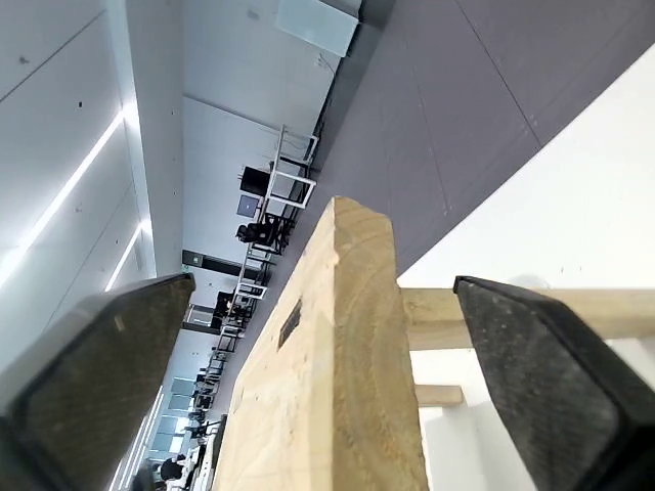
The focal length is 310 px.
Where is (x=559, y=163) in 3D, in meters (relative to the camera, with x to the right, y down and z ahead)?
(0.219, -0.094, 0.292)

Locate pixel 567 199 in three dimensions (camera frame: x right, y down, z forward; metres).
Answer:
(0.215, -0.056, 0.276)

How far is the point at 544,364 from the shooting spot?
6.1 cm

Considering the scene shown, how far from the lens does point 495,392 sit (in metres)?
0.08

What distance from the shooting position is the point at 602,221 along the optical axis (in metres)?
0.24

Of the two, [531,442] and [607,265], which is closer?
[531,442]

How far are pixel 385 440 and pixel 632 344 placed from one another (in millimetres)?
235

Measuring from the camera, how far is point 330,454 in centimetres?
6.8

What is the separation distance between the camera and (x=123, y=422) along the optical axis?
0.07 meters

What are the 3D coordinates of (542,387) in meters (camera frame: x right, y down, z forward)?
(0.043, 0.025, 0.062)

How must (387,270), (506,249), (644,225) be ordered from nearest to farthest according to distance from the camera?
1. (387,270)
2. (644,225)
3. (506,249)

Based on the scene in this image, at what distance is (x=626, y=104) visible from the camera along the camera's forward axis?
9.65 inches

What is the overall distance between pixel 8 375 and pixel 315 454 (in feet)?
0.20

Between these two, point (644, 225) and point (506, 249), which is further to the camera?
point (506, 249)

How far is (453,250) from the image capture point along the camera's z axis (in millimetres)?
402

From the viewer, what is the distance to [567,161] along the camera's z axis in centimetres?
28.5

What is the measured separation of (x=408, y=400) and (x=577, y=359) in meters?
0.04

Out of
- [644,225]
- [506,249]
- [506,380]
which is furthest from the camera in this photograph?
[506,249]

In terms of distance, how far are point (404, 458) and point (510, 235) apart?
1.035ft

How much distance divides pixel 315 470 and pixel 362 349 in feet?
0.10

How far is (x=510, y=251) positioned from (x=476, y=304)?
0.28 m

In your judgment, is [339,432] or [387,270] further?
[387,270]

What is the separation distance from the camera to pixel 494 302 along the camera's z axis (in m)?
0.08
